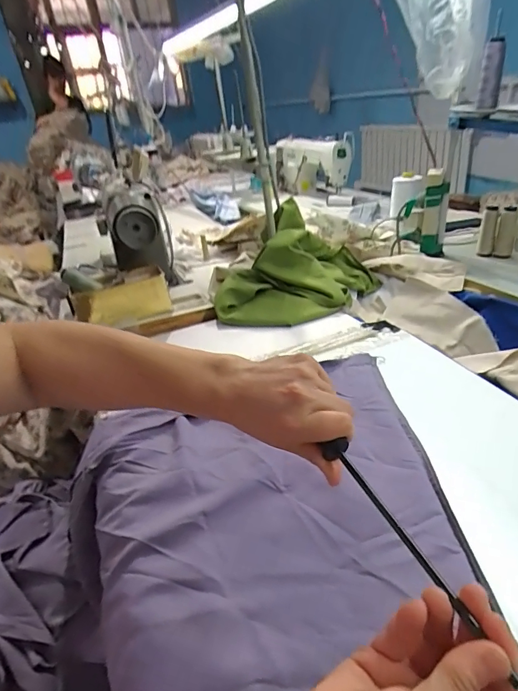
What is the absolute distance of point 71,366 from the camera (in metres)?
0.377

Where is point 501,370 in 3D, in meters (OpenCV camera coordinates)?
(0.356, 0.038, 0.605)

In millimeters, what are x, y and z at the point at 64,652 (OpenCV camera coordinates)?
(-236, 376, 523)

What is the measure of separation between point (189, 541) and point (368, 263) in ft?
2.524

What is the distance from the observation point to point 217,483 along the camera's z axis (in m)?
0.487

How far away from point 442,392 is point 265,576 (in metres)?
0.392

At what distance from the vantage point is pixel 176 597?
14.80 inches

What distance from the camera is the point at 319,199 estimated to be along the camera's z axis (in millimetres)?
1838

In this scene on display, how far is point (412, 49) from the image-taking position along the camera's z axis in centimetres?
87.1

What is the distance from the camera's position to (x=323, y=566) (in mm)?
379

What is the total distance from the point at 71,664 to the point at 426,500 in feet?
1.527

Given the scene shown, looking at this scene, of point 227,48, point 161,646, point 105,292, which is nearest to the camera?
point 161,646

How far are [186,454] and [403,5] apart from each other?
850 mm

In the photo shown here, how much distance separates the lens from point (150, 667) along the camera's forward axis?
0.332m

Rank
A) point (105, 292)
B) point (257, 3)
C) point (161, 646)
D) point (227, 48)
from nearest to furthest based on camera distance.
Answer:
point (161, 646), point (105, 292), point (257, 3), point (227, 48)

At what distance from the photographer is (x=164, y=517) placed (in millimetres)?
454

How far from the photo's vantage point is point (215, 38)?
182.2 cm

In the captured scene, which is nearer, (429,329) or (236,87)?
(429,329)

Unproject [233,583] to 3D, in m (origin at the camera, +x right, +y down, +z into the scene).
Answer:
(-0.023, 0.216, 0.380)

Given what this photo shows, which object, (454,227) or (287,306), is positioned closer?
(287,306)

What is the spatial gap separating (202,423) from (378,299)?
0.547 metres

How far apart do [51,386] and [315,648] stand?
30.5 cm
